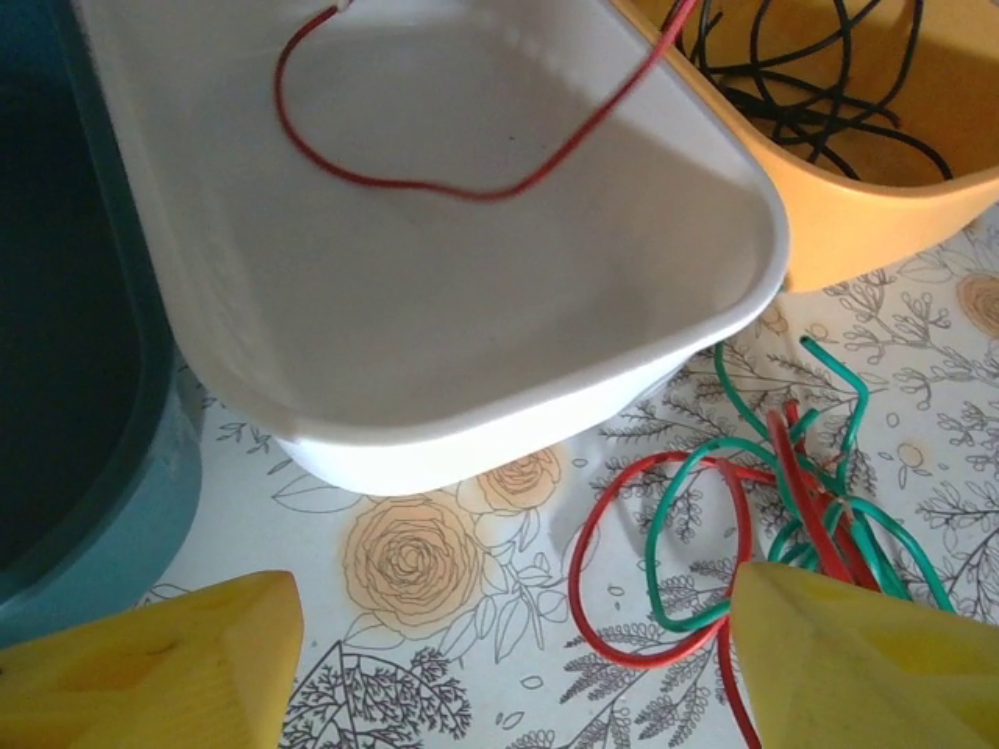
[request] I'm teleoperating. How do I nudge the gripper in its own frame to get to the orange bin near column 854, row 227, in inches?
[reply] 4.3 in to the right, then 1.2 in up, then 5.0 in forward
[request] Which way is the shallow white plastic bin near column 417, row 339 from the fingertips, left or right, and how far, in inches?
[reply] 1.3 in to the left
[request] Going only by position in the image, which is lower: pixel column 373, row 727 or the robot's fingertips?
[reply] pixel column 373, row 727
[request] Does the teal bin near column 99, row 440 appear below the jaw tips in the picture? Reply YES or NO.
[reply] NO
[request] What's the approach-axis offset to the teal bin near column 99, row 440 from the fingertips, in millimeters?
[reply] 80 mm
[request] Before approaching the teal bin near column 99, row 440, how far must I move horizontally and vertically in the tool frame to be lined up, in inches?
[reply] 4.7 in to the left, then 0.9 in down
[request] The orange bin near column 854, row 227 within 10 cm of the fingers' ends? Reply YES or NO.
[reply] NO
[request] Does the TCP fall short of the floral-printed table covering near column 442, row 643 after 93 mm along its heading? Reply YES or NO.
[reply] NO
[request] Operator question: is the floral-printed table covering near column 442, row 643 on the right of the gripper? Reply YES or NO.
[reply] NO
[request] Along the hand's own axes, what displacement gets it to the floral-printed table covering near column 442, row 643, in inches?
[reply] 0.7 in to the left, then 2.5 in down, then 1.8 in forward
